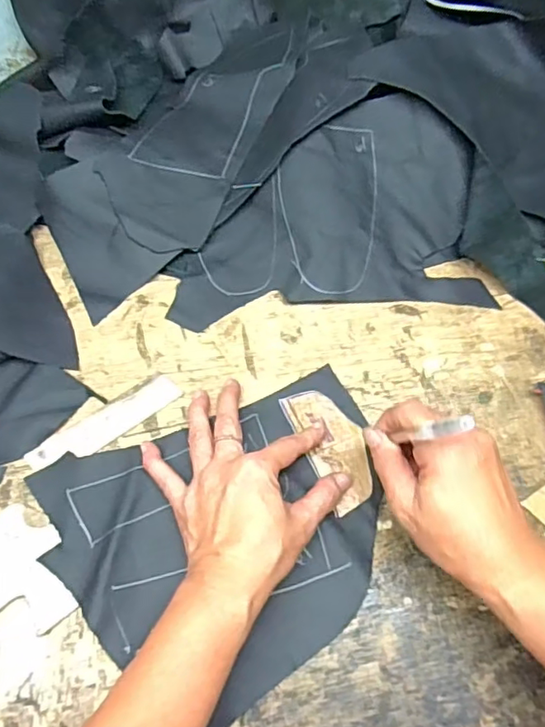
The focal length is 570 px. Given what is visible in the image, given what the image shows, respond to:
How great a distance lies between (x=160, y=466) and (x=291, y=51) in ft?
1.20

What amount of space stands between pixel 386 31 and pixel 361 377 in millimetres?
304

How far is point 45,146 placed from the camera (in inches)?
18.25

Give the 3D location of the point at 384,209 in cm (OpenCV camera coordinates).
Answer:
(9.3, -12.8, 47.3)

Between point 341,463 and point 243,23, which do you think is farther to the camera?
point 243,23

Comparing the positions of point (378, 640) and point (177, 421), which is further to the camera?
point (177, 421)

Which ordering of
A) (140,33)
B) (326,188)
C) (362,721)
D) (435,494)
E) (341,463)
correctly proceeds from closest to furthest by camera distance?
(435,494), (362,721), (341,463), (326,188), (140,33)

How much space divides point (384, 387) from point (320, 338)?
0.203ft

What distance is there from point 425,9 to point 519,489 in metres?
0.41

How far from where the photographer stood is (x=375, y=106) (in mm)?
473

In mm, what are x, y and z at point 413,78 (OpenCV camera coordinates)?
(114, -231, 462)

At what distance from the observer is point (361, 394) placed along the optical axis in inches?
16.81

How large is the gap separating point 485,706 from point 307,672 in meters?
0.11

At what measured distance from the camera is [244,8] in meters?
0.52

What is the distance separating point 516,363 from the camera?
1.448 feet

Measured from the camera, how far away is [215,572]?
1.055 ft

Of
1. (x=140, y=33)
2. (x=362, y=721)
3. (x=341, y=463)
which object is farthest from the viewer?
(x=140, y=33)

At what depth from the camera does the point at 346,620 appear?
0.36m

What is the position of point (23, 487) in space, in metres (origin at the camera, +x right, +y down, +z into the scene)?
(-0.170, 0.085, 0.389)

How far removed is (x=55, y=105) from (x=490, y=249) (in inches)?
14.69

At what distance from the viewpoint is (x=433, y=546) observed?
313mm

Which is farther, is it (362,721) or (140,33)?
(140,33)

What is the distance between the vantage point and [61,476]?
15.47 inches
